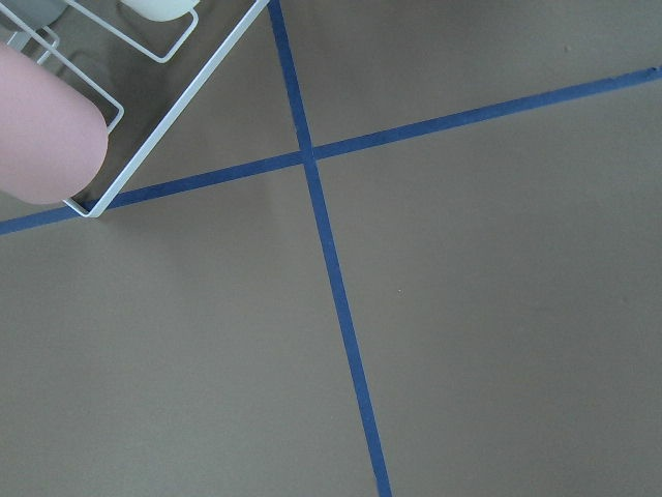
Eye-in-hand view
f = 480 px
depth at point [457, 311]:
36.7 cm
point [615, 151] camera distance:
35.9 cm
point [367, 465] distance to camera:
37.2 cm
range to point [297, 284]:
37.1 cm
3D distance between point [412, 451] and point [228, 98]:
30.6 cm
